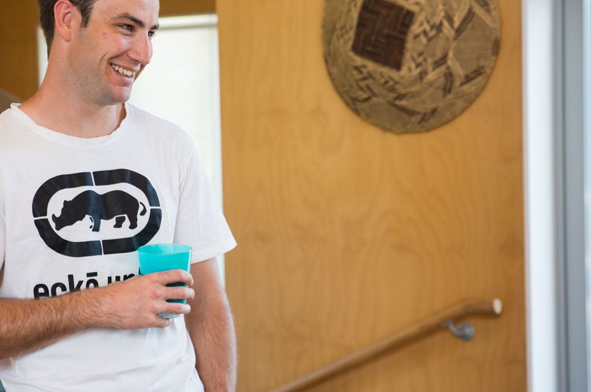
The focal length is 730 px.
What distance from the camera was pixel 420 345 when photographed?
9.00ft

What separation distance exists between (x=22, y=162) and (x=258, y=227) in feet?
5.52

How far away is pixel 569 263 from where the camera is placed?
8.91 feet

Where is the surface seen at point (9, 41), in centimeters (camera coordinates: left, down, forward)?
(202, -109, 502)

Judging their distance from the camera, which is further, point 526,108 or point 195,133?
point 195,133

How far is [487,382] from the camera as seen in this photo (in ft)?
8.71

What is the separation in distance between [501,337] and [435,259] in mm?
343

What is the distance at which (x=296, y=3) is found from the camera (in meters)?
2.82

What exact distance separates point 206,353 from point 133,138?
54 centimetres

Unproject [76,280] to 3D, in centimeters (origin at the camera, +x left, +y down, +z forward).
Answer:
(42, 16, 139)

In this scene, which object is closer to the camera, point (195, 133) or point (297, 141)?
point (297, 141)

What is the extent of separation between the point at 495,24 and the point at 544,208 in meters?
0.66

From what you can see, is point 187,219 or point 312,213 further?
point 312,213

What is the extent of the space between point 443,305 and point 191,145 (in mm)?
1380

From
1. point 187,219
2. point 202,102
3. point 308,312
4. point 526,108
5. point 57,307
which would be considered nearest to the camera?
point 57,307

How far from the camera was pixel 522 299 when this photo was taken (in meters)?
2.58

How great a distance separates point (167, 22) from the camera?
4.54 m

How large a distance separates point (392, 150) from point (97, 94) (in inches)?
57.7

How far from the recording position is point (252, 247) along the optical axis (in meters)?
2.99

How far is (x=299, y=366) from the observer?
2.97m

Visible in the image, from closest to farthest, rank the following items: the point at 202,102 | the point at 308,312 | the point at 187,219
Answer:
the point at 187,219, the point at 308,312, the point at 202,102

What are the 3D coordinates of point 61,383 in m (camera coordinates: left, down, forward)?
(0.44, 0.35, 1.37)

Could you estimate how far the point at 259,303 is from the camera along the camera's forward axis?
9.87ft
